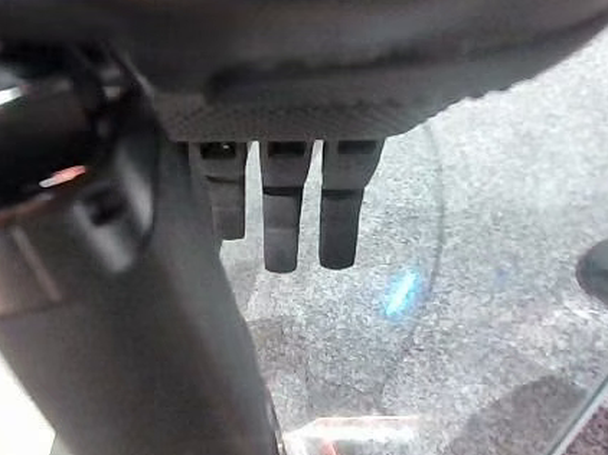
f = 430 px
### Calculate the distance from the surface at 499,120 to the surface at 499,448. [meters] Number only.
0.368

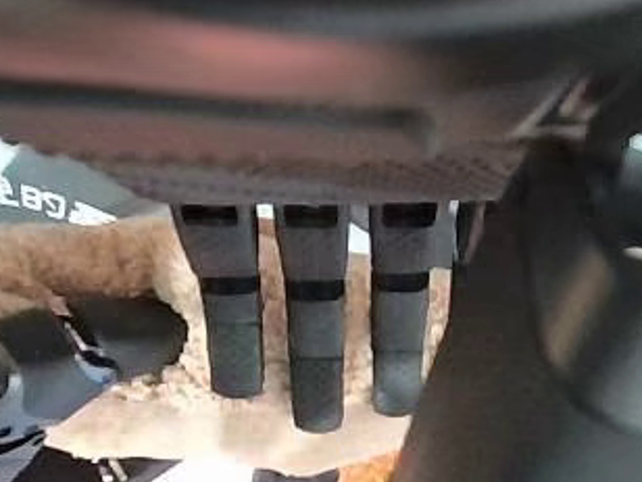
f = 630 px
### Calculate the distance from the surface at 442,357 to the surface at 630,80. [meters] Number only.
0.033

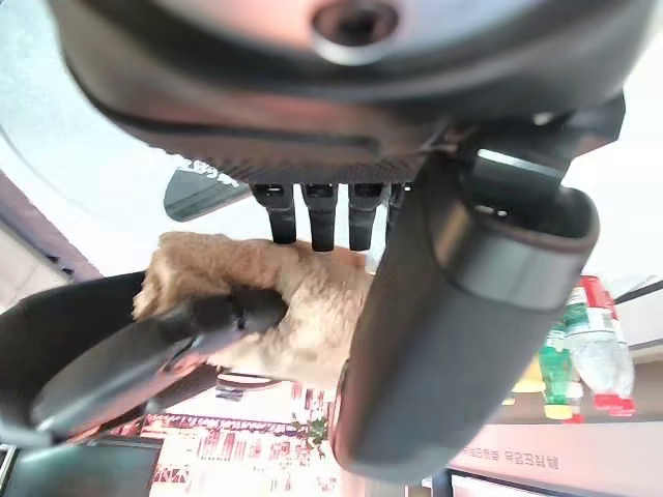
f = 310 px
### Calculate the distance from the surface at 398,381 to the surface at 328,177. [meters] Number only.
0.056

